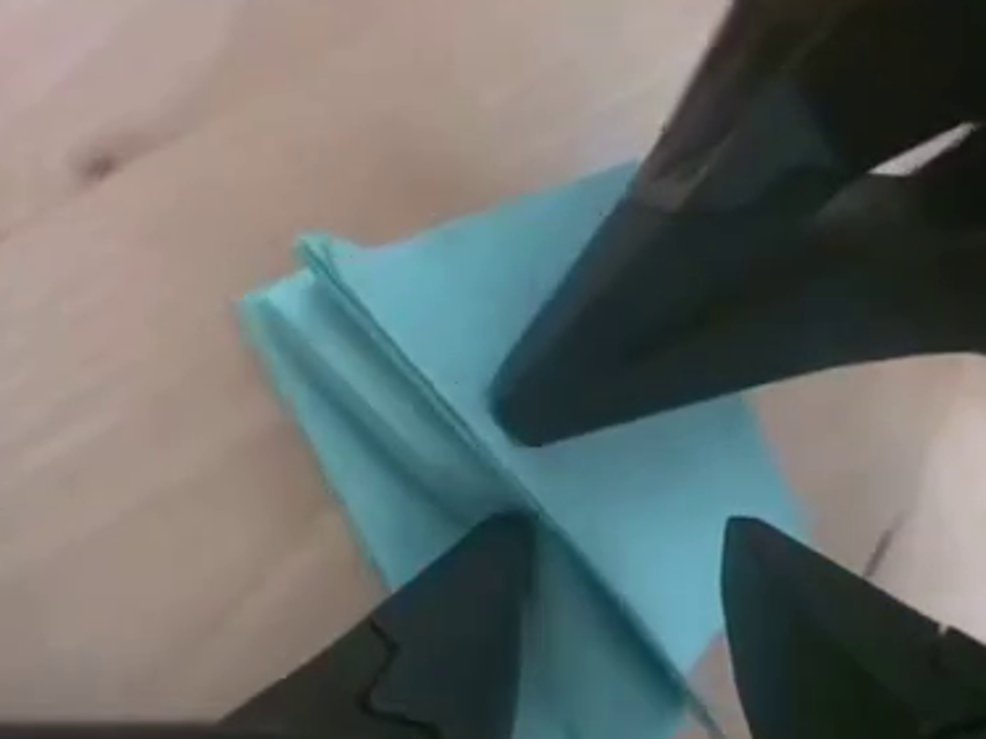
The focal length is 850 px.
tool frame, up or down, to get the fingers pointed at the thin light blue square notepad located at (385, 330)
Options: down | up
up
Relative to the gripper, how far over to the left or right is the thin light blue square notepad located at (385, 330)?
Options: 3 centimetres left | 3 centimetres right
3 centimetres left
